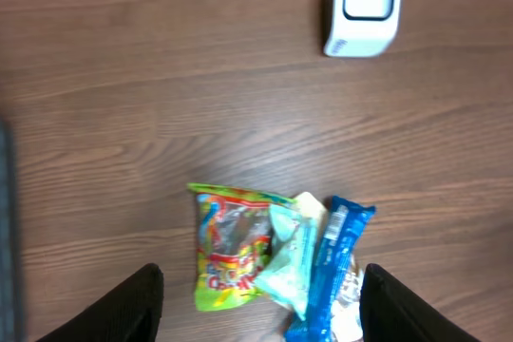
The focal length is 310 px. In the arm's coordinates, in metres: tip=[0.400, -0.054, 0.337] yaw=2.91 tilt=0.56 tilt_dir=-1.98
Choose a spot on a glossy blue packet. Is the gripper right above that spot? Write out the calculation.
Glossy blue packet: pixel (350, 215)
Spot straight below the gripper: (230, 220)
Error right in the picture ≈ 0.152 m
Error up in the picture ≈ 0.008 m
Picture right, in the arm's axes = (cos(yaw), sin(yaw)) = (cos(2.91), sin(2.91)) = (-0.973, 0.230)
Picture up, in the arm's axes = (-sin(yaw), cos(yaw)) = (-0.230, -0.973)
Move = error right * picture right + error up * picture up = 0.152 * (-0.973, 0.230) + 0.008 * (-0.230, -0.973) = (-0.150, 0.027) m
Goal = tip + move = (0.400, -0.054) + (-0.150, 0.027) = (0.250, -0.027) m
Distance to move = sqrt((-0.150)^2 + 0.027^2) = 0.152 m
Lined up (within 0.02 m)? 0.152 >= 0.02, so no
